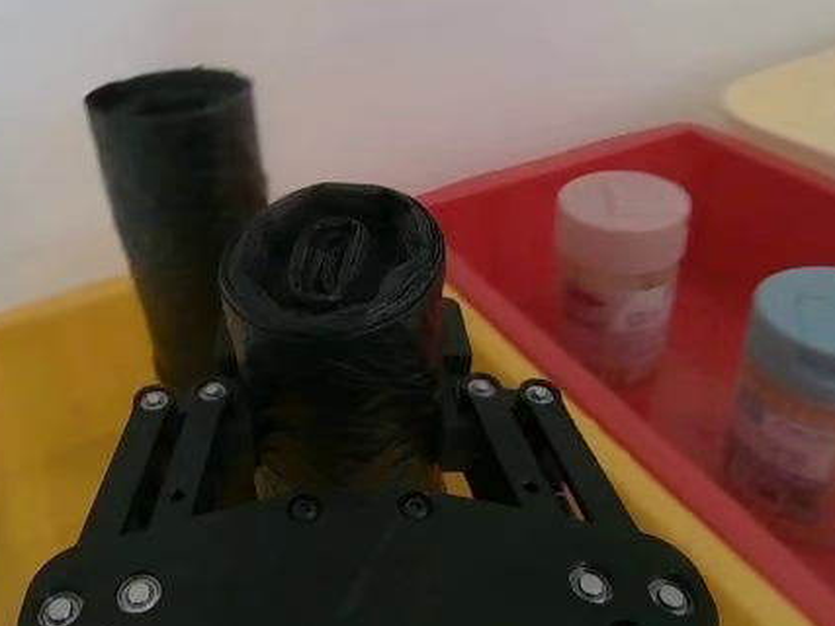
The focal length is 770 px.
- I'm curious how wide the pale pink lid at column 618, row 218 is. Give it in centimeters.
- roughly 4.7 cm
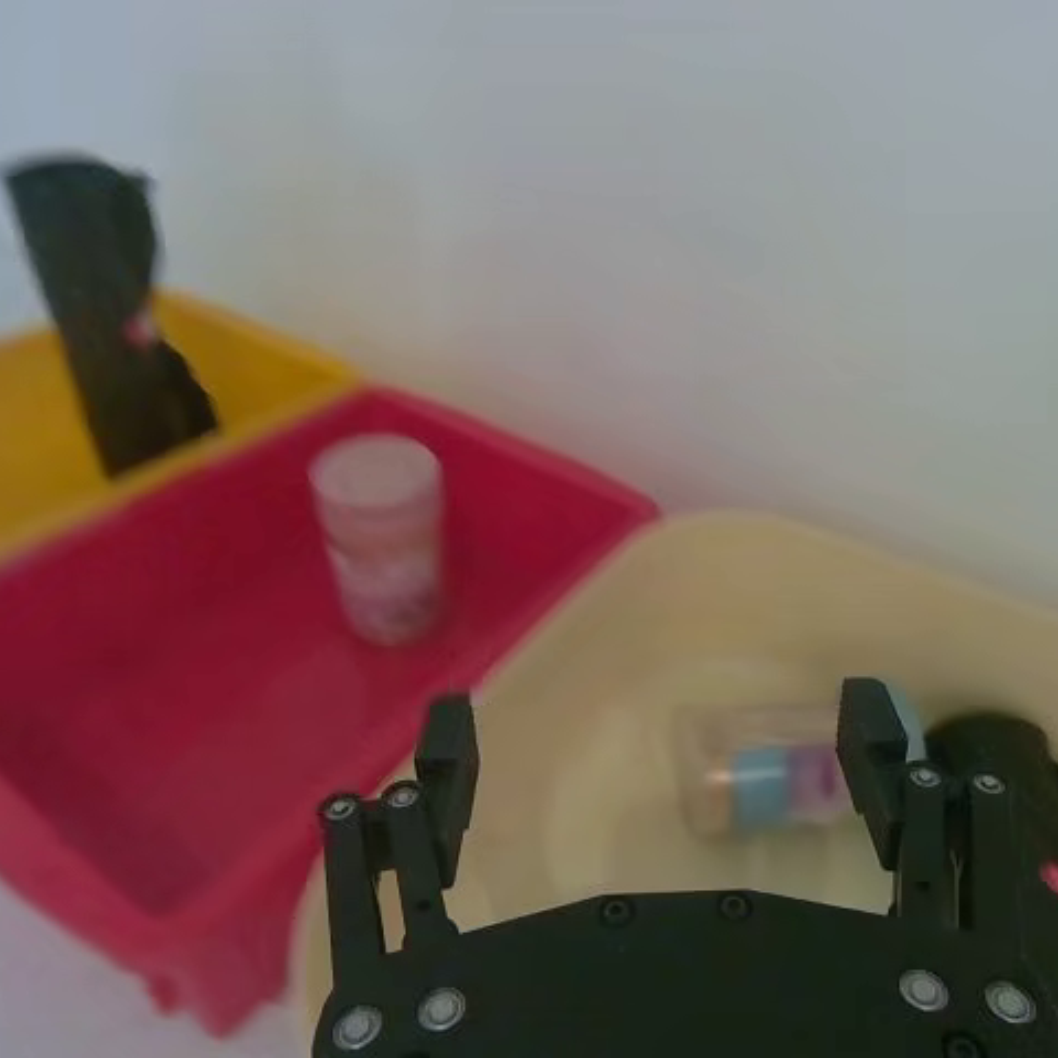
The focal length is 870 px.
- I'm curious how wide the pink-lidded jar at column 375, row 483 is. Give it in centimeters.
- roughly 4.5 cm
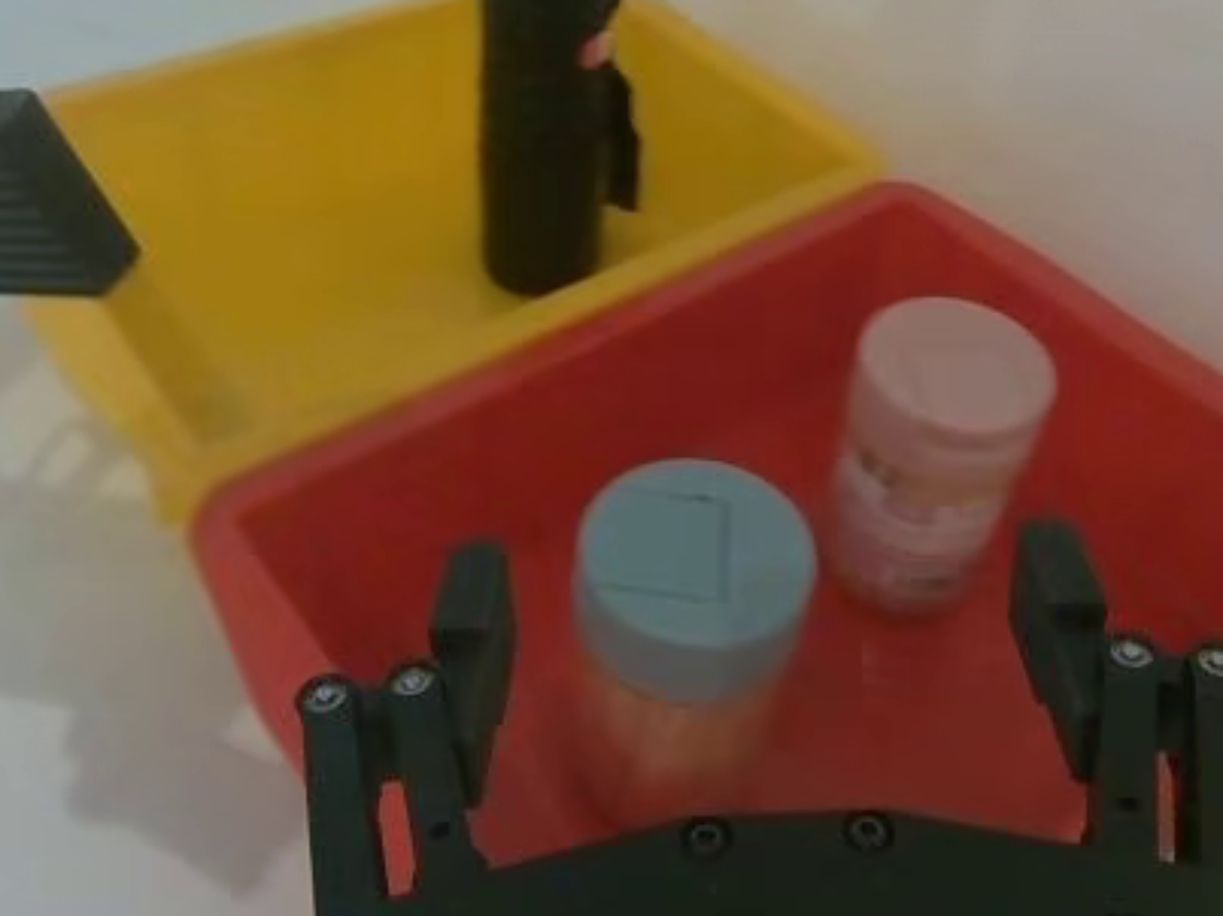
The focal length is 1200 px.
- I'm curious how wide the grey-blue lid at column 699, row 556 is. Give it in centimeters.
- roughly 4.6 cm
